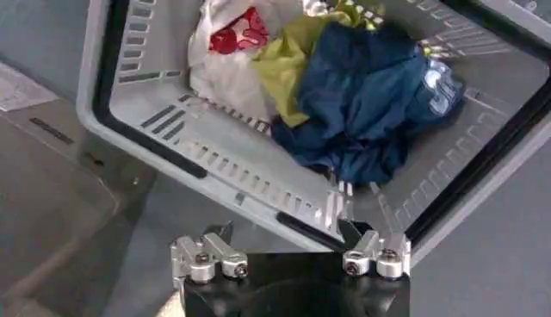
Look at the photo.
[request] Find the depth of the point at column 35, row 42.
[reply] About 17.0 inches.
